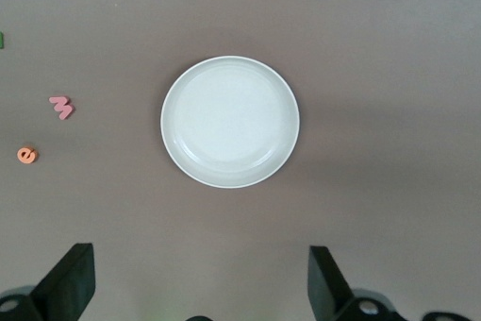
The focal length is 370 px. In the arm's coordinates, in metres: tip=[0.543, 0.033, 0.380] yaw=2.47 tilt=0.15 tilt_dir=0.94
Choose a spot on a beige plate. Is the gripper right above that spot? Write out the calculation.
Beige plate: at (229, 121)
Going straight down, the gripper lands at: (216, 94)
Offset right in the picture ≈ 0.018 m
Offset up in the picture ≈ -0.041 m
Picture right, in the arm's axes = (cos(yaw), sin(yaw)) = (cos(2.47), sin(2.47)) = (-0.783, 0.622)
Picture up, in the arm's axes = (-sin(yaw), cos(yaw)) = (-0.622, -0.783)
Move = offset right × picture right + offset up × picture up = 0.018 × (-0.783, 0.622) + (-0.041) × (-0.622, -0.783) = (0.011, 0.043) m
Target = tip + move = (0.543, 0.033) + (0.011, 0.043) = (0.554, 0.076) m
Length of the move = √(0.011² + 0.043²) = 0.044 m
Lined up (within 0.02 m)? 0.044 ≥ 0.02, so no
